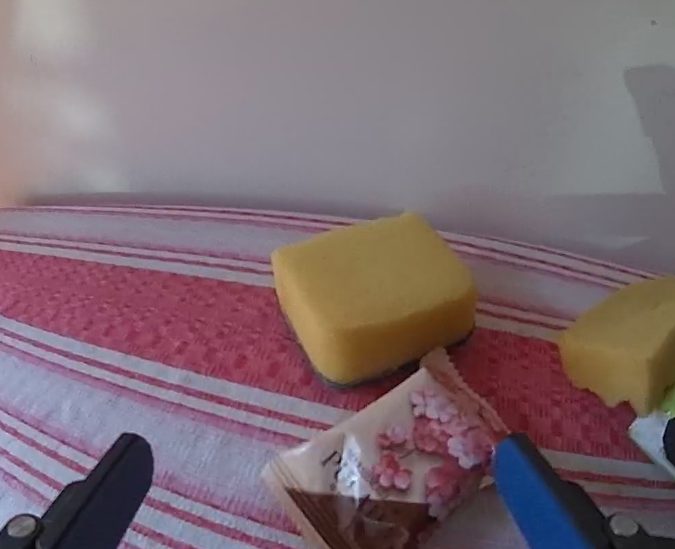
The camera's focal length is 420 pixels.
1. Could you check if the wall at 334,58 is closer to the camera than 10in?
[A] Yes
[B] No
A
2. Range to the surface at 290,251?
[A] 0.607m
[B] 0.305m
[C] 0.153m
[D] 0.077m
C
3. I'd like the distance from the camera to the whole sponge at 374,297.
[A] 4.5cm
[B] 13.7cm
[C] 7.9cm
B
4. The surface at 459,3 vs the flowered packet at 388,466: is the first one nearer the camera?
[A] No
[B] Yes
A
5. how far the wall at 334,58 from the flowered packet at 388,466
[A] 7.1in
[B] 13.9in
A
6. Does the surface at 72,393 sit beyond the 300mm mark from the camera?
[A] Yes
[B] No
B
